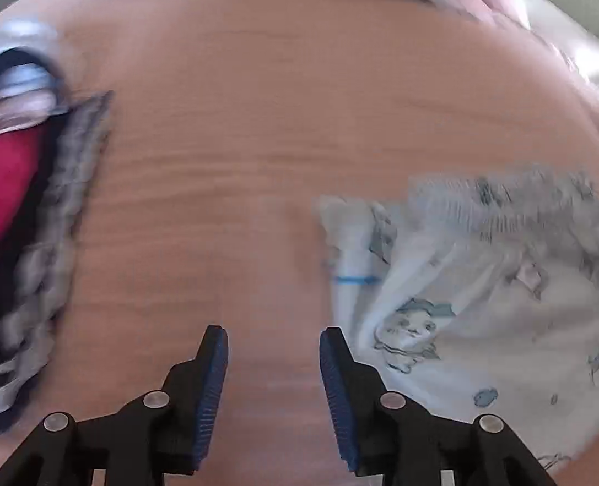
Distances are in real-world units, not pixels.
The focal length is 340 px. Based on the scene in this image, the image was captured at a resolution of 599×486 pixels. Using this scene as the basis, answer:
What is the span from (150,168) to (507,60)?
0.523 m

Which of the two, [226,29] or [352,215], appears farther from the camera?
[226,29]

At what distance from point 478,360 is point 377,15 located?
47.1 cm

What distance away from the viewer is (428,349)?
0.140 m

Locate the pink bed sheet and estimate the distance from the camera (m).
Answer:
(249, 119), 0.224 m

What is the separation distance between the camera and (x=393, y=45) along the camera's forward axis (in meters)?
0.339

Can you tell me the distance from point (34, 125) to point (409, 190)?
0.252m

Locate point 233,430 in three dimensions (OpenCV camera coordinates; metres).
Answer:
(-0.024, 0.072, 0.116)

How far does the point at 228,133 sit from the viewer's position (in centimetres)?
21.3

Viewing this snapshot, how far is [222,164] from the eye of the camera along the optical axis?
195 mm

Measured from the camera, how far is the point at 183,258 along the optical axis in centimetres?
15.7

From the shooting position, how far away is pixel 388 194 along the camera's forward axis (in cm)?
19.3

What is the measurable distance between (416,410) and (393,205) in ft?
0.436

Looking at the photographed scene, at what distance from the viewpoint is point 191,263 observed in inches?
6.13

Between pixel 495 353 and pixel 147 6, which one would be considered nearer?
pixel 495 353

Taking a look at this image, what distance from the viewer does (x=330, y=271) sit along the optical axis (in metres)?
0.160

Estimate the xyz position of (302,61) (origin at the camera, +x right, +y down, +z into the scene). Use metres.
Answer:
(0.006, -0.167, 0.284)

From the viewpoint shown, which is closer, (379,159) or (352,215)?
(352,215)
